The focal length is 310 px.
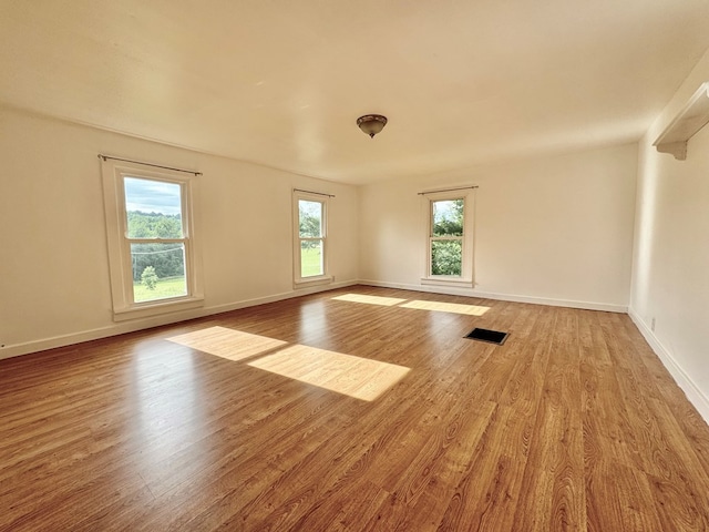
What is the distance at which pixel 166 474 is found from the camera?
4.82ft

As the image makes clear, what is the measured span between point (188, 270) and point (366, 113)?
10.5ft

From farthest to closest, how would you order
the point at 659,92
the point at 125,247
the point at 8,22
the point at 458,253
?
the point at 458,253
the point at 125,247
the point at 659,92
the point at 8,22

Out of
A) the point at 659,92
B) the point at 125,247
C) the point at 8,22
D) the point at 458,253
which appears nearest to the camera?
the point at 8,22

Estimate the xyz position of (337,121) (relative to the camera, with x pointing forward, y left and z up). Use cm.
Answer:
(326, 18, 154)

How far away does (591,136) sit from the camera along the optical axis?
393 cm

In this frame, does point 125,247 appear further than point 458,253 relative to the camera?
No

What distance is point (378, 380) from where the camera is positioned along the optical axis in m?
2.44

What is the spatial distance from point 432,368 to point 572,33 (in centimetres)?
253

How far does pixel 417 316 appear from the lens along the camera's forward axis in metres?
4.41

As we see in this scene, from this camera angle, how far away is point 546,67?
228 centimetres

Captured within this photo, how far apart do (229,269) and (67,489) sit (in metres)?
3.62

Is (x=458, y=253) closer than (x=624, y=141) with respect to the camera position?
No

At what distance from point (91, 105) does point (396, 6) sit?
115 inches

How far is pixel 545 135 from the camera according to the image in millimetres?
3850

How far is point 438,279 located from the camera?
6148 mm

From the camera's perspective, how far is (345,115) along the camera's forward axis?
10.2 ft

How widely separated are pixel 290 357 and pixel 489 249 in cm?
413

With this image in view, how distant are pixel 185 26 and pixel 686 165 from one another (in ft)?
12.3

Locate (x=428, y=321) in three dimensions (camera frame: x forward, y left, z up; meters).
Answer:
(4.11, -0.99, -0.75)

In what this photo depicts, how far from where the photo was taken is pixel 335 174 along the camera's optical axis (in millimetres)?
5938

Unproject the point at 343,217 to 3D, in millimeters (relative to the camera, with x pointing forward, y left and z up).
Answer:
(6914, 237, 1086)

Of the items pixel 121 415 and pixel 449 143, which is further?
pixel 449 143
